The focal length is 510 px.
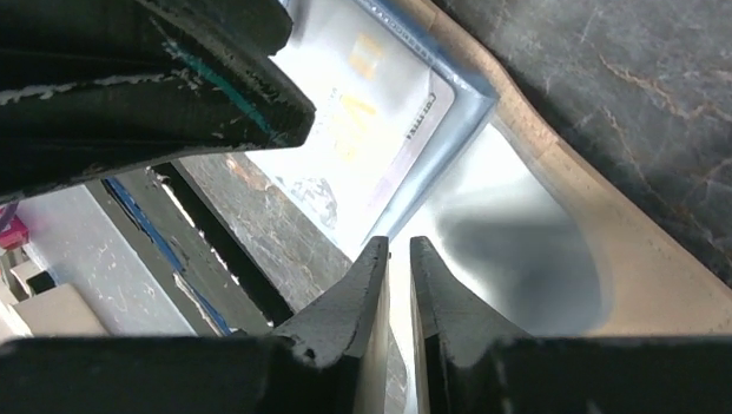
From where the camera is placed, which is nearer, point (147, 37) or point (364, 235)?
point (147, 37)

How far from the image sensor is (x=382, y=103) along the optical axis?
0.459 ft

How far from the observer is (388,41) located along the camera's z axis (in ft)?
0.42

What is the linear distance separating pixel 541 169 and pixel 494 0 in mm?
42

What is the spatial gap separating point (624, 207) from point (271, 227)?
6.46 inches

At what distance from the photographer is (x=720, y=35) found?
0.288 ft

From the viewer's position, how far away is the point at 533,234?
5.18 inches

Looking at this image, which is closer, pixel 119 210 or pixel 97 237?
pixel 119 210

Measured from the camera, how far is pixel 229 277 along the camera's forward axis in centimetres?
30.5

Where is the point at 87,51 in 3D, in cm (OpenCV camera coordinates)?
(-4.7, -2.7, 8.9)

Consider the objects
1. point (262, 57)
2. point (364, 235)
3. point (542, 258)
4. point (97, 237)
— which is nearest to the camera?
point (262, 57)

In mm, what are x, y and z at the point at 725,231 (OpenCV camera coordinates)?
(78, 5, 104)

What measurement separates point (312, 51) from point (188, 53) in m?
0.06

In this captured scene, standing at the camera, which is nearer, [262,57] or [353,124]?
[262,57]

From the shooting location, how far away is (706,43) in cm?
9.0

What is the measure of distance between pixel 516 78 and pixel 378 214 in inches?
2.53

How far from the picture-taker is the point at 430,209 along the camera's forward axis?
153 millimetres

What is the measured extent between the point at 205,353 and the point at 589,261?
0.368 feet

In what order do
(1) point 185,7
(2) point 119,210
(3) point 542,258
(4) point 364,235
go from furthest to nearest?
1. (2) point 119,210
2. (4) point 364,235
3. (3) point 542,258
4. (1) point 185,7

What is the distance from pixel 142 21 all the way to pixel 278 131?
0.04m

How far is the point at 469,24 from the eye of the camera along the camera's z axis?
0.400 feet

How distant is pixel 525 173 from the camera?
12.5 cm

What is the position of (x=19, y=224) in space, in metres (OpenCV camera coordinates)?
(-0.427, 0.021, 0.661)
